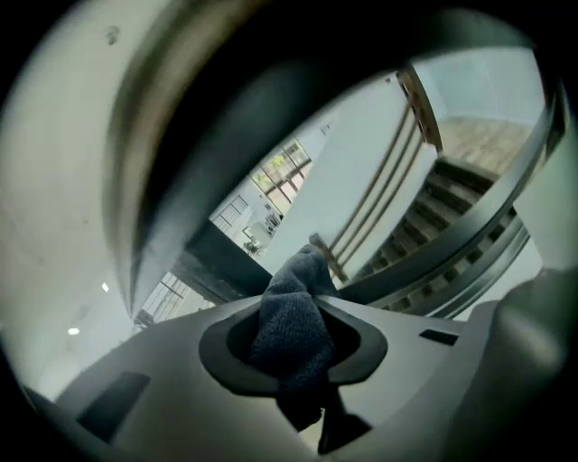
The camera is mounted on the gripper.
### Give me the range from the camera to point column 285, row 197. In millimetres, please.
8145 mm

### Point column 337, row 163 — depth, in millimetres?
1396 mm

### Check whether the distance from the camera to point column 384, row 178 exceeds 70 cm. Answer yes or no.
yes

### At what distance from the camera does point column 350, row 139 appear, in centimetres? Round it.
123 cm

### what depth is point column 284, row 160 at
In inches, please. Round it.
275 in

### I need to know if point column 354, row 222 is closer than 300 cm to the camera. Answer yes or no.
yes

